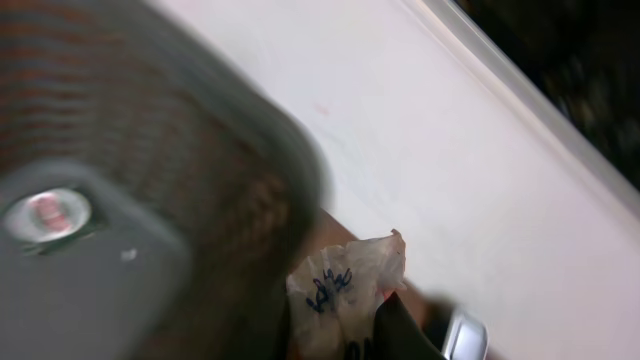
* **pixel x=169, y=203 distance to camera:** 40.1 centimetres
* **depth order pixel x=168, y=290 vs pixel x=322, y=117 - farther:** pixel x=322, y=117
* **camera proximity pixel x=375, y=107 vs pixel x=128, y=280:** pixel x=128, y=280
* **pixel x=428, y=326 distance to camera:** 62.2 centimetres
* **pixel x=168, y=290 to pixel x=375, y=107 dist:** 35.6 centimetres
